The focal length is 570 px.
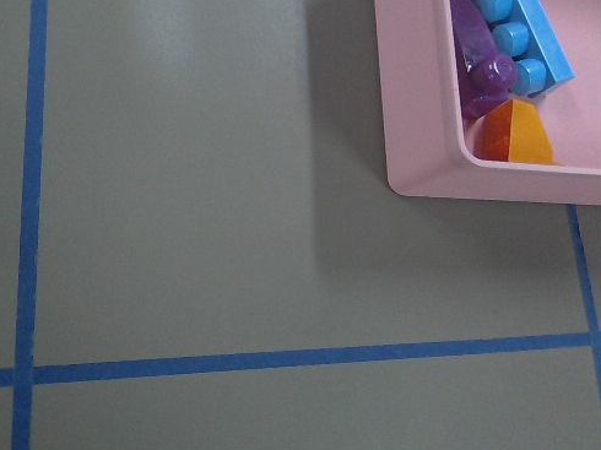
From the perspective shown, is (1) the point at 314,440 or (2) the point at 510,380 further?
(2) the point at 510,380

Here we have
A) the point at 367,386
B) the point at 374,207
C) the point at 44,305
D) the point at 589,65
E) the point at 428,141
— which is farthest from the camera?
the point at 589,65

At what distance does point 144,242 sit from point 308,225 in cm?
10.9

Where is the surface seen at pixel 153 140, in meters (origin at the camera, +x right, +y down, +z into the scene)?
(-0.094, -0.055, 0.362)

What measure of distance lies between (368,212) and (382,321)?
0.247ft

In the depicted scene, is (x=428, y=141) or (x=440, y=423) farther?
(x=440, y=423)

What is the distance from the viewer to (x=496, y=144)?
0.426 m

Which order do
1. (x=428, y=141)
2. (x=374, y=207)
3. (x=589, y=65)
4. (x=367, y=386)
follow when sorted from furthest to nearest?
(x=589, y=65)
(x=374, y=207)
(x=367, y=386)
(x=428, y=141)

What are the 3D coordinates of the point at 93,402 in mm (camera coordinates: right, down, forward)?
(-117, 101, 321)

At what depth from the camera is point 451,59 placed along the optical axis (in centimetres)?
32.6

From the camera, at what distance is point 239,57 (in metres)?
0.394

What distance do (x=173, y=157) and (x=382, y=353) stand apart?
0.188m

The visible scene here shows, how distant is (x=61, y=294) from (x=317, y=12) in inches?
10.51

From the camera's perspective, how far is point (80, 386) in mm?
320

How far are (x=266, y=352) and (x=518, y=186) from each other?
194 millimetres

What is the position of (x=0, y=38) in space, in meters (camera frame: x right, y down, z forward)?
(-0.187, -0.116, 0.344)

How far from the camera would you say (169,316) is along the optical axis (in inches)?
13.54

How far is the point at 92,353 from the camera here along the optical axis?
1.070 ft

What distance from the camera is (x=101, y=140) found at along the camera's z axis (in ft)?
1.154

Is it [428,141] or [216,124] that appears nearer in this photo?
[428,141]

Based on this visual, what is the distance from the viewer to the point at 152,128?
36.4 centimetres

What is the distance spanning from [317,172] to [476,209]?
127 mm

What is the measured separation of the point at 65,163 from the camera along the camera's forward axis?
0.342 m
